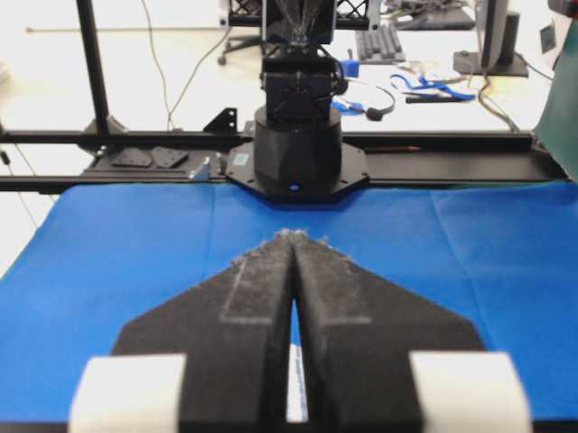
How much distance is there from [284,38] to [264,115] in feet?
0.41

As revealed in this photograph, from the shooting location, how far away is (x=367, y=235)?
0.70 meters

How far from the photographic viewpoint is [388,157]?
86.8 centimetres

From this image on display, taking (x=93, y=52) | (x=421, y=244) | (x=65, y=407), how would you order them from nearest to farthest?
1. (x=65, y=407)
2. (x=421, y=244)
3. (x=93, y=52)

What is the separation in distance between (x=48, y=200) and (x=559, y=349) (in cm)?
67.1

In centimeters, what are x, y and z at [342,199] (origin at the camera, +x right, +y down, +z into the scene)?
(7.5, -3.3, 76.7)

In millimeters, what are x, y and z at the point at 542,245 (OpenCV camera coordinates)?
(299, 24, 683)

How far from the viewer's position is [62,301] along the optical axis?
588 millimetres

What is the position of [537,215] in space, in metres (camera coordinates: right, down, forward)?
(0.319, -0.013, 0.742)

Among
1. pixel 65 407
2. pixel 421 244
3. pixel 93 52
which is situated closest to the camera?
pixel 65 407

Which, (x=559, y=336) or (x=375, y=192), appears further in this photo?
(x=375, y=192)

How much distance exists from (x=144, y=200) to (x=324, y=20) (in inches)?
12.71

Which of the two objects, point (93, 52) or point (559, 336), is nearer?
point (559, 336)

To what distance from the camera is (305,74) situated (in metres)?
0.67

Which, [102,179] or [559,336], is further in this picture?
[102,179]

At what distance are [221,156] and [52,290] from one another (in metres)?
0.33

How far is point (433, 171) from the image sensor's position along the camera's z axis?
2.717 ft

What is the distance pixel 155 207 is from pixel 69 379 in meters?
0.29

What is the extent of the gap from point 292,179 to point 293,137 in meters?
0.06

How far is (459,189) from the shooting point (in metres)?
0.80

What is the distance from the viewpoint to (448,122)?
110.4 cm

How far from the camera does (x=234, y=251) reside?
0.67m

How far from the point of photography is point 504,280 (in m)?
0.63
